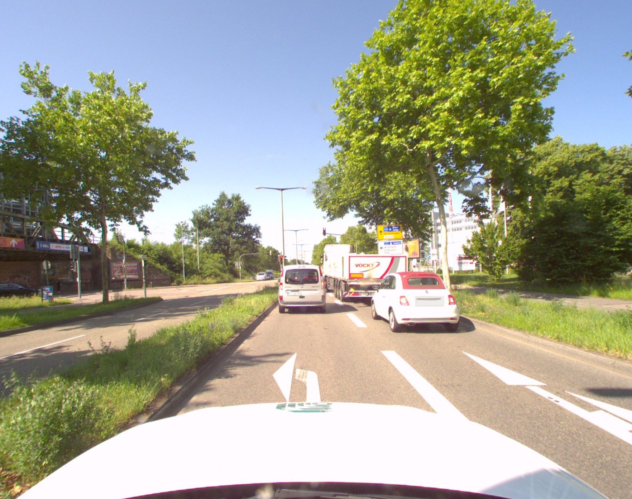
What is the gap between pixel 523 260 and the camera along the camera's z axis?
22107 mm

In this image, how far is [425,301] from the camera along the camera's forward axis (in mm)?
8566

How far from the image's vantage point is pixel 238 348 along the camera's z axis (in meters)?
6.85

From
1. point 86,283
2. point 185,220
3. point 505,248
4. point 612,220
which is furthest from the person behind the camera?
point 185,220

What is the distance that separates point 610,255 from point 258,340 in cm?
1800

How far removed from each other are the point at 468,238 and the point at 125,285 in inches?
1547

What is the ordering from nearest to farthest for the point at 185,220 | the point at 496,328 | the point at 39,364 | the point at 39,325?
the point at 39,364 < the point at 496,328 < the point at 39,325 < the point at 185,220

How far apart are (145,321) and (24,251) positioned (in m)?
35.3

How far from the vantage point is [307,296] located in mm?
12292

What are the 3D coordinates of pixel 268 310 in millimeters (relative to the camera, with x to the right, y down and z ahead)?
(-1844, 2301, 13127)

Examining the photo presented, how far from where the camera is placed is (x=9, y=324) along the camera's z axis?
10.9 m

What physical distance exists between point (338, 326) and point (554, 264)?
1529 cm

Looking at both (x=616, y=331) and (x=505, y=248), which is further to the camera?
(x=505, y=248)

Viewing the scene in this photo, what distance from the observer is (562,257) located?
1838 centimetres

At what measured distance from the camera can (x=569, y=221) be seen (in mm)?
17737

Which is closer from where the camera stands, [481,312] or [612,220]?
[481,312]

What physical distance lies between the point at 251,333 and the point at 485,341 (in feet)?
17.0

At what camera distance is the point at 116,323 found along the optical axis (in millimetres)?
12175

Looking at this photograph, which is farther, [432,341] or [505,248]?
[505,248]

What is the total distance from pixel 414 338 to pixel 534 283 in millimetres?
17524

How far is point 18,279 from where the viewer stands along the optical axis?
139 feet

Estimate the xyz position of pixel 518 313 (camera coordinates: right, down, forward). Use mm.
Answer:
(5390, 1725, 9507)

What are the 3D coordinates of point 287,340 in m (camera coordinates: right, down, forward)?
(-0.65, 1.97, 7.46)
